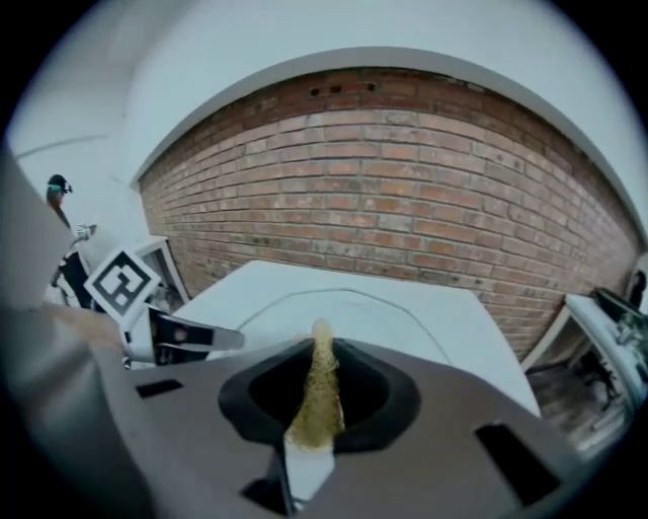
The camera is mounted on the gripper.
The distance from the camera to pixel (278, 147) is 19.3 inches.
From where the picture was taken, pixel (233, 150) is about 21.3 inches away.
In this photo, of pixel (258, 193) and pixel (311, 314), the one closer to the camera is pixel (311, 314).
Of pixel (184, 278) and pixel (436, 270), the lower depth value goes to pixel (436, 270).
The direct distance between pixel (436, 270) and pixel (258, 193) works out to 30.6 inches.
